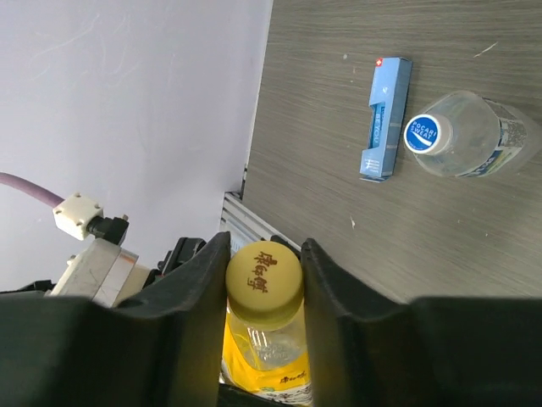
Compared with the spot now at the image centre, does the small blue box at (392, 71) slip out of the picture earlier or later when the camera turns left?
Answer: earlier
Which would take fewer copies to span the length of a table: the small blue box at (392, 71) or the blue label at (422, 131)?
Answer: the small blue box
